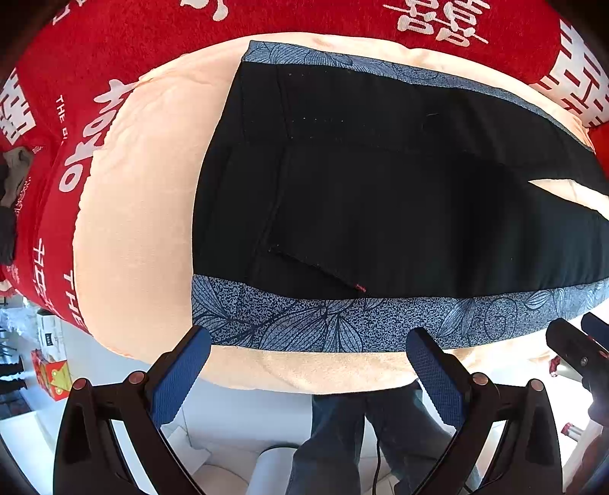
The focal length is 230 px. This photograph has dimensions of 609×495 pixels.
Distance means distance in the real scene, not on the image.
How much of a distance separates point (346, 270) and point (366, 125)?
145mm

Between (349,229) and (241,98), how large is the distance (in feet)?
0.598

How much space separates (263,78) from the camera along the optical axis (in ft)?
0.688

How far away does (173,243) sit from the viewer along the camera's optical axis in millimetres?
208

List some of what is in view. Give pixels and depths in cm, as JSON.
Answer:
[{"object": "cream cloth", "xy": [133, 228], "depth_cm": 21.3}]

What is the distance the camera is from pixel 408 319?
17.7cm

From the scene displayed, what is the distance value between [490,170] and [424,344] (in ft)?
0.704

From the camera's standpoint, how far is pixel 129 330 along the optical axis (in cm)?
21.7

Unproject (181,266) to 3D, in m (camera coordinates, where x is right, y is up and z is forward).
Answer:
(-0.122, -0.007, 0.206)

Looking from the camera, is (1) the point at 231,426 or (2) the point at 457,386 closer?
(2) the point at 457,386

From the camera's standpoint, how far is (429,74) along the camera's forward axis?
232 mm

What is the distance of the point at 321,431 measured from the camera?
383mm

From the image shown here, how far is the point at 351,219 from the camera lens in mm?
183

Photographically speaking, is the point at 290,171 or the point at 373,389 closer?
the point at 290,171

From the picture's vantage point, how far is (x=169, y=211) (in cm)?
21.2

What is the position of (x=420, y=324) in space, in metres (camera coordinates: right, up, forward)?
(0.097, -0.055, 0.179)

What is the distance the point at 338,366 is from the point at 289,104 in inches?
10.37
